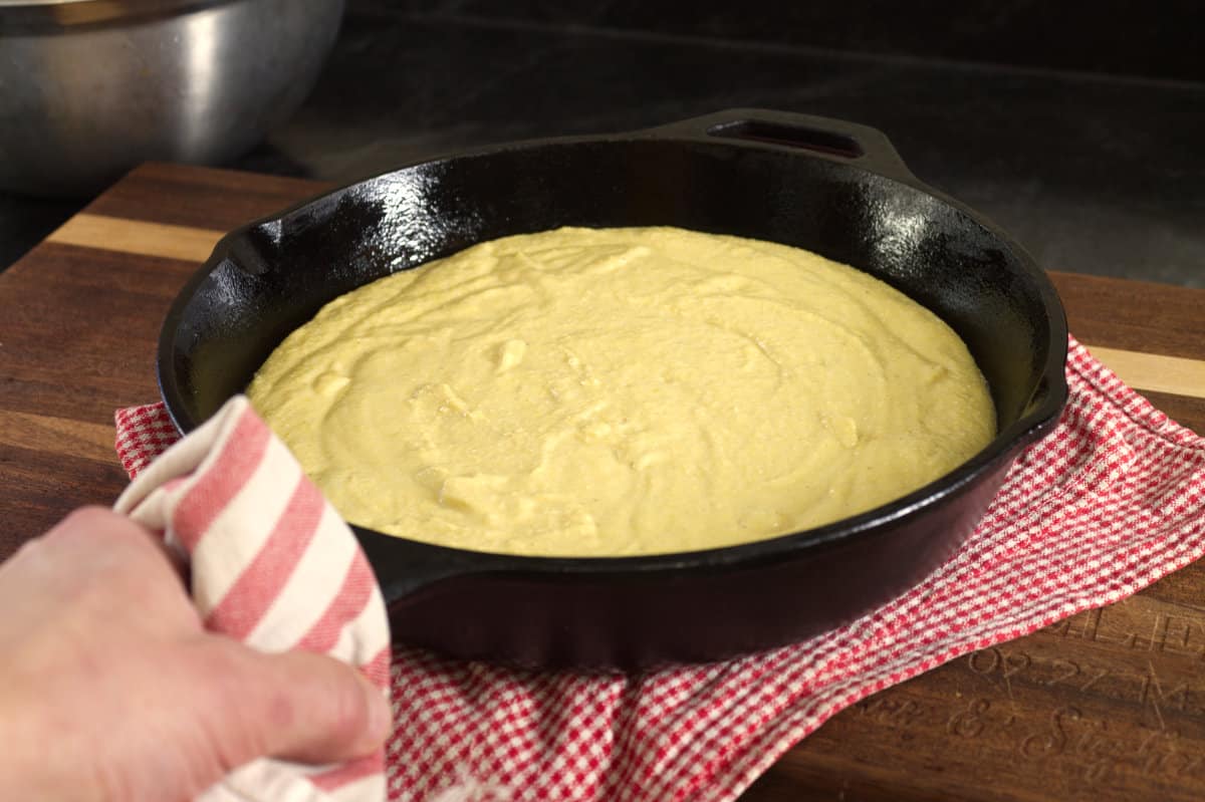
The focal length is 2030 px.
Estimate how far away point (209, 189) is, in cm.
90.4
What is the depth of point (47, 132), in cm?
93.6
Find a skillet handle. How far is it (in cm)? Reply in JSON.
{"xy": [799, 138], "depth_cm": 78.2}
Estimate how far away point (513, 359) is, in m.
0.69
